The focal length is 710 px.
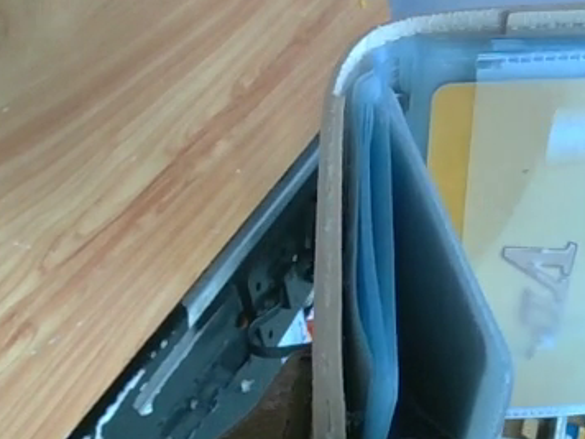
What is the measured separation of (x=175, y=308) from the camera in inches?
15.57

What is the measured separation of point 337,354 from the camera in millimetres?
97

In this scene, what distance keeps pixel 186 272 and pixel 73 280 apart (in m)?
0.088

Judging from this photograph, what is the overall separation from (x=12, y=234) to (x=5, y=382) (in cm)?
5.9

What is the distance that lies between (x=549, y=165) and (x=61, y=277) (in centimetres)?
23.6

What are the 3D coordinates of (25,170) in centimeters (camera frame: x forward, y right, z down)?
(29.4, -10.6, -1.9)

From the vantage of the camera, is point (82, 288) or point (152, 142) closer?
point (82, 288)

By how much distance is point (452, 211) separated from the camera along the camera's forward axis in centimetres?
14.0

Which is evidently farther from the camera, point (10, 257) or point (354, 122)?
point (10, 257)

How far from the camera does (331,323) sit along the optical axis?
0.323ft

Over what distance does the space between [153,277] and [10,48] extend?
134 millimetres

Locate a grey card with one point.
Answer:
[446,328]

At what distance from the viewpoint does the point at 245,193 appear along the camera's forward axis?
0.455m

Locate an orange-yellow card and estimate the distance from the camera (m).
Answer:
(572, 227), 0.140 m

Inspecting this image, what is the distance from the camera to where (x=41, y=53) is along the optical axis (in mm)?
299

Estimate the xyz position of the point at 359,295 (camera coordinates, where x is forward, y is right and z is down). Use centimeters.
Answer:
(10.4, 1.0, 1.1)

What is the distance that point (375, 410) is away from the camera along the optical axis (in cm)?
9.6

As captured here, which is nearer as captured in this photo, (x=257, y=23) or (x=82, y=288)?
(x=82, y=288)

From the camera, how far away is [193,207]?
1.325 feet
